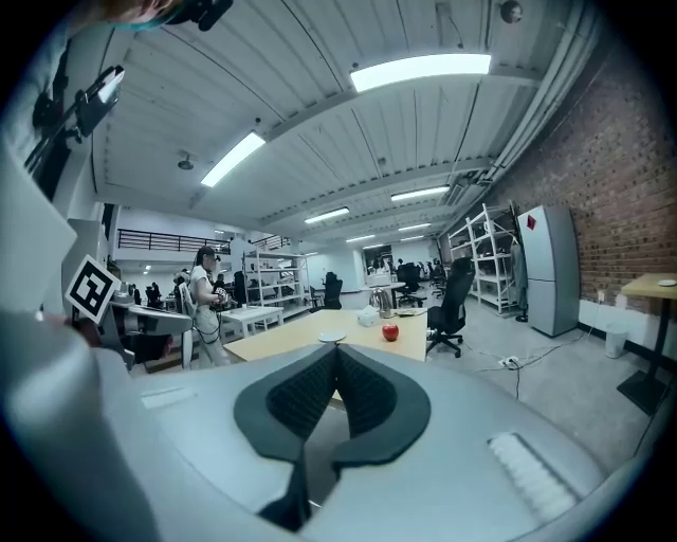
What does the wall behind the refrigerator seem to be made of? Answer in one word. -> Brick
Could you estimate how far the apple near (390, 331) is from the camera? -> Roughly 0.67 metres
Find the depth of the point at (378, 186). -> Roughly 2.87 metres
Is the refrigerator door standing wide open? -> No, the refrigerator door is closed.
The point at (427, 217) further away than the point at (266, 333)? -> Yes
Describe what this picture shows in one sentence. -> A fisheye view past a dark gripper shows a large workspace with a red apple on a light wooden table, office chairs, white shelves, a fridge and a person standing to the left.
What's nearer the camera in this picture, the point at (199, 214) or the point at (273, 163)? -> The point at (273, 163)
